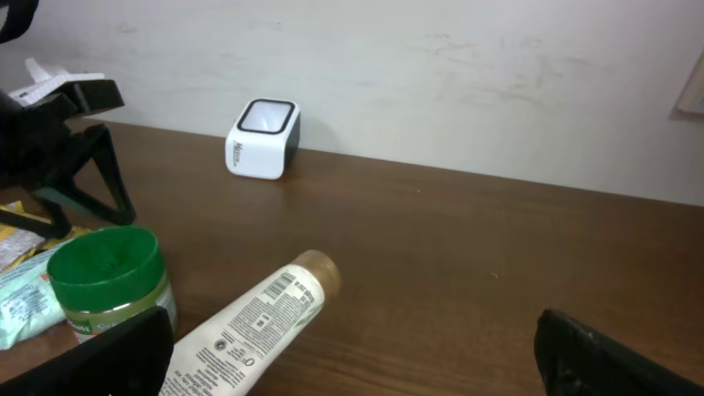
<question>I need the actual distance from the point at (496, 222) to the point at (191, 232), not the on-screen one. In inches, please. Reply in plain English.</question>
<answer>Measured in 3D, the distance from the point at (496, 222) to the point at (191, 232) is 15.1 in.</answer>
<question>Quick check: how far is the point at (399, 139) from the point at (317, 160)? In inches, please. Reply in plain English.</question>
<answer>A straight line from the point at (399, 139) to the point at (317, 160) would be 5.7 in long.</answer>
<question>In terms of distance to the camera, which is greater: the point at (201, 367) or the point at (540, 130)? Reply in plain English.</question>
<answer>Of the point at (201, 367) and the point at (540, 130), the one sitting further away is the point at (540, 130).</answer>
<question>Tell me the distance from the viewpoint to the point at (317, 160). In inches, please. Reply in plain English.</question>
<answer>In this image, the depth of the point at (317, 160) is roughly 24.1 in.</answer>
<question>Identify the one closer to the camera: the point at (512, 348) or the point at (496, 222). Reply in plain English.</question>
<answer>The nearer to the camera, of the point at (512, 348) and the point at (496, 222), is the point at (512, 348).</answer>
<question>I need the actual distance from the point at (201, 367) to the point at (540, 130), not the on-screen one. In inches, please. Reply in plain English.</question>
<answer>In the real scene, the point at (201, 367) and the point at (540, 130) are separated by 21.9 in, point to point.</answer>
